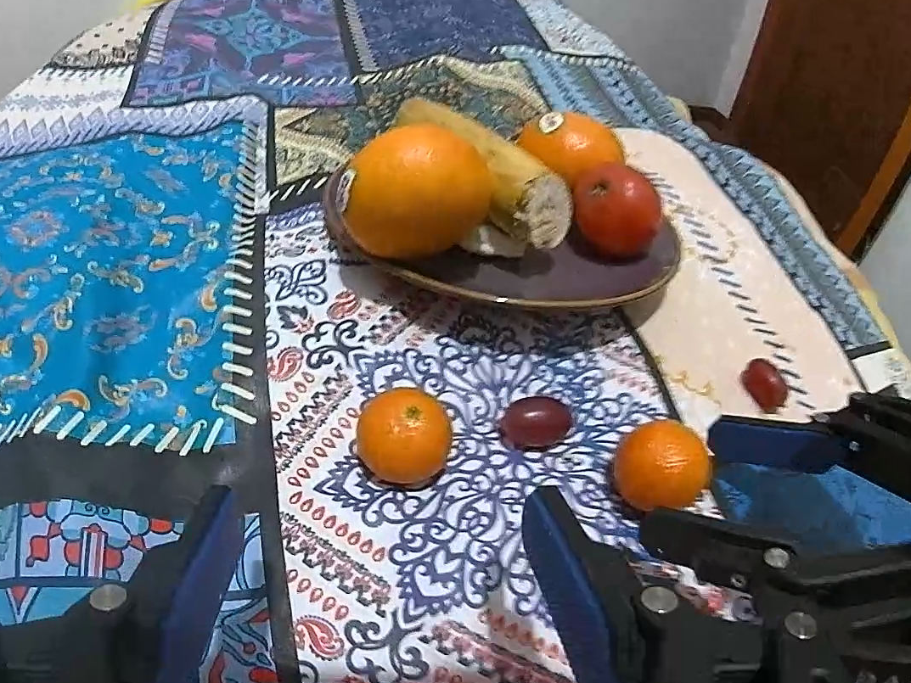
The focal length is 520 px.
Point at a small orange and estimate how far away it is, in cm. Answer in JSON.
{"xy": [403, 439], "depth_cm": 16.9}
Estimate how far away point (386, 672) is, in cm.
13.9
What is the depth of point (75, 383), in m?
0.18
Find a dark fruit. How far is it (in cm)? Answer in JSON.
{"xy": [535, 420], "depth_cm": 18.8}
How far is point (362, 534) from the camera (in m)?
0.17
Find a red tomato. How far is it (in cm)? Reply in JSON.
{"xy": [620, 217], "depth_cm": 22.6}
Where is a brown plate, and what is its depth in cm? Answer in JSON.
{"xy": [568, 274], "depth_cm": 24.0}
